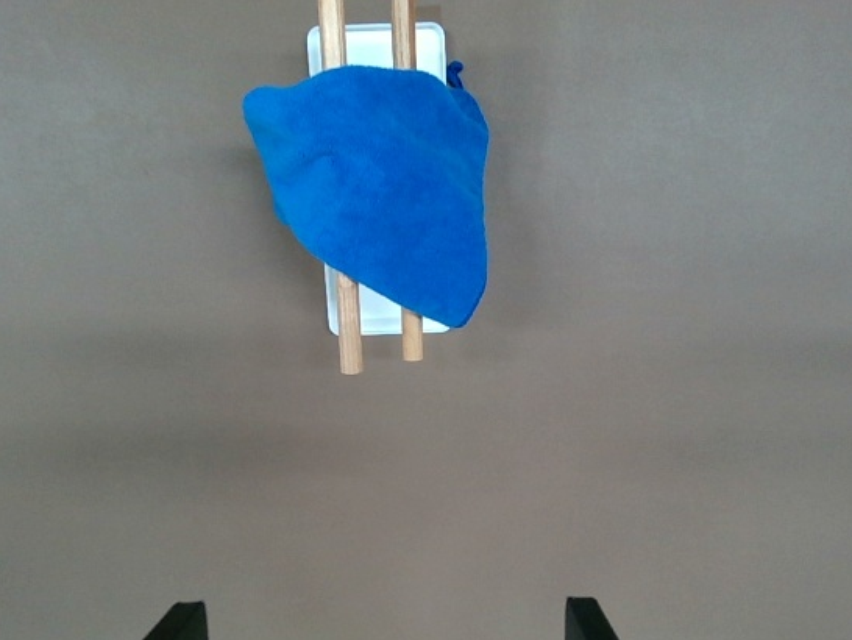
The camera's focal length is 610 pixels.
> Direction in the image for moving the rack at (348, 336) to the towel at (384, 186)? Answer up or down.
up
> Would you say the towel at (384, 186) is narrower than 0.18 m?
yes
